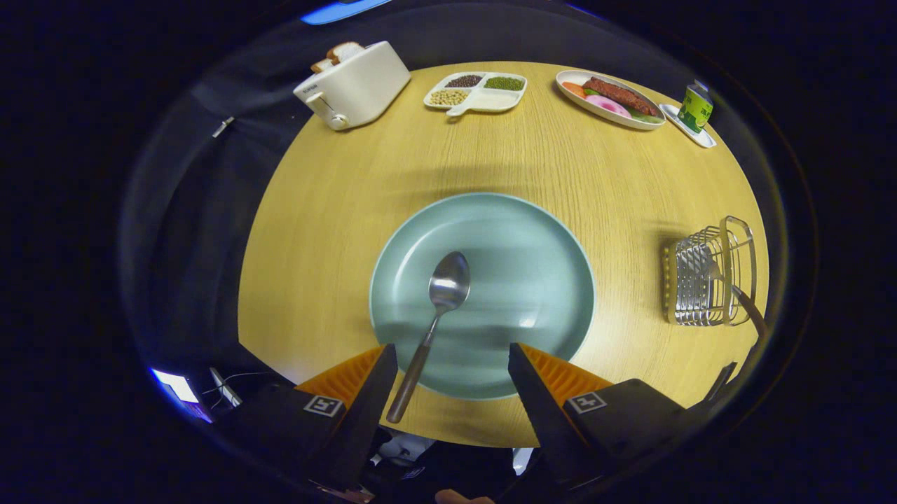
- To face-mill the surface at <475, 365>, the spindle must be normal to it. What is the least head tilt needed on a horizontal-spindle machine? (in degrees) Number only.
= 88
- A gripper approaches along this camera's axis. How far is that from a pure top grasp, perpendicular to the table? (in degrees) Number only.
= 21
